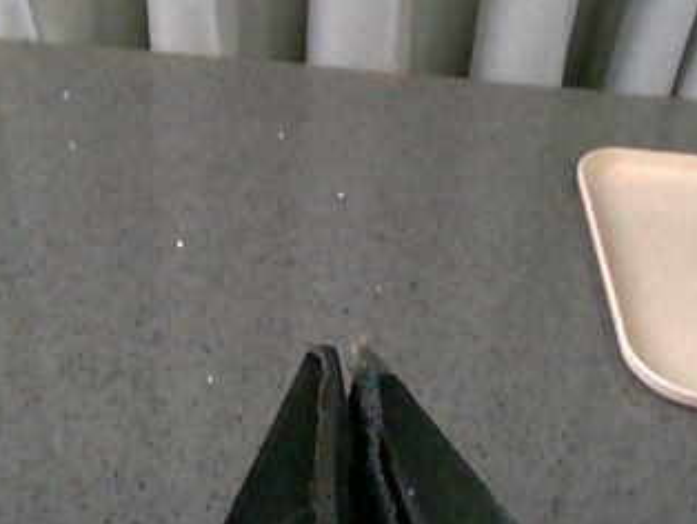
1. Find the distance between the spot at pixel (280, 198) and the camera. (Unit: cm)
53.9
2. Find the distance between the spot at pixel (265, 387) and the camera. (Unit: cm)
41.4
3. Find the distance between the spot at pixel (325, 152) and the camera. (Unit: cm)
59.0
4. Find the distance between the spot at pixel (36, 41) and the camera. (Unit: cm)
69.1
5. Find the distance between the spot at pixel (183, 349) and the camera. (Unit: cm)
42.9
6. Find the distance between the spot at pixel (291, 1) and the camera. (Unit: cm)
69.4
